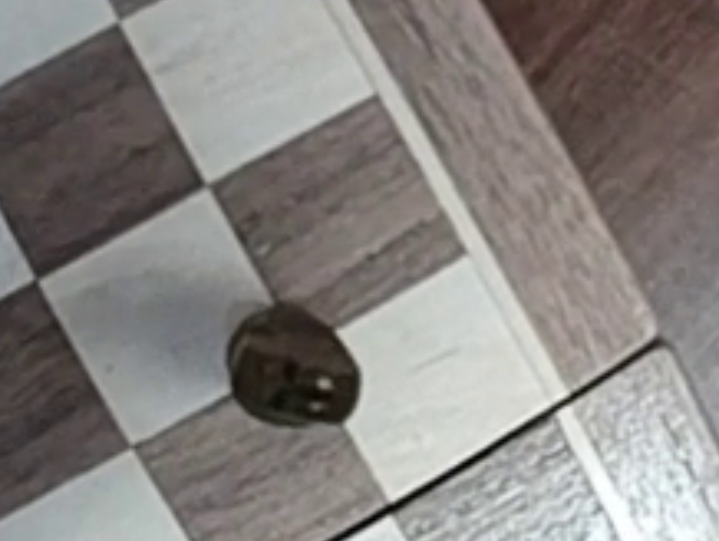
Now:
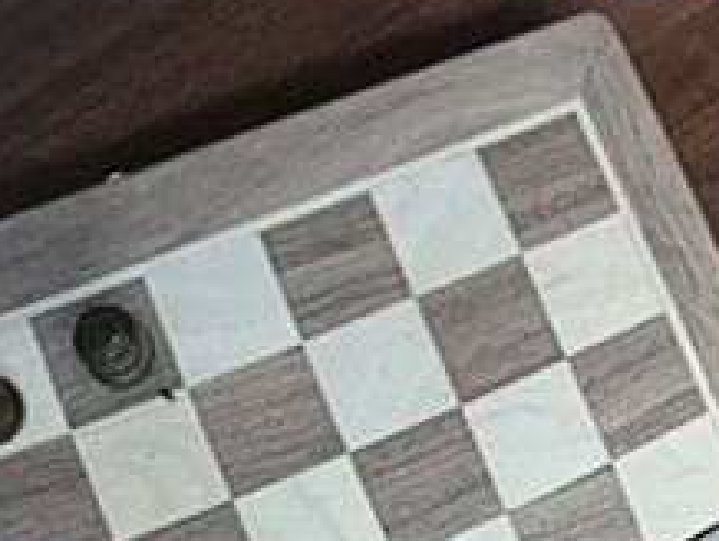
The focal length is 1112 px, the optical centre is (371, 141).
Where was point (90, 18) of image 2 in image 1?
out of view
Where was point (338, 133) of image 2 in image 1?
out of view
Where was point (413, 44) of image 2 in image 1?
out of view
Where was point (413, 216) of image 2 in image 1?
out of view
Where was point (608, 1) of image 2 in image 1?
out of view
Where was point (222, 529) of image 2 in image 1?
out of view
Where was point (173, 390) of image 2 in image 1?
out of view
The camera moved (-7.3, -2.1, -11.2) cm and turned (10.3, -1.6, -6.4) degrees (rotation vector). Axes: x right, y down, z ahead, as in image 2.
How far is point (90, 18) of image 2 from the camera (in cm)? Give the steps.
In image 1: out of view, so can't triangulate
Estimated depth: about 31.2 cm
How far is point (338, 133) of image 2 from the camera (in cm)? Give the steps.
In image 1: out of view, so can't triangulate
Estimated depth: about 28.8 cm
